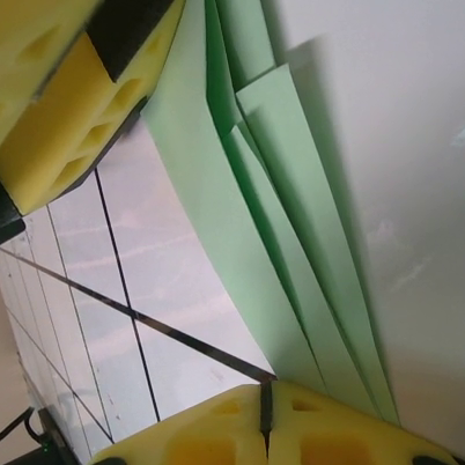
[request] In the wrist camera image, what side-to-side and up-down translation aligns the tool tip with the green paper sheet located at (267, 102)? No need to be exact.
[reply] Jog 1 mm to the left and 59 mm up.
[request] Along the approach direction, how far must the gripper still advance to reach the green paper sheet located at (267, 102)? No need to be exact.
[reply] Still 9 mm.
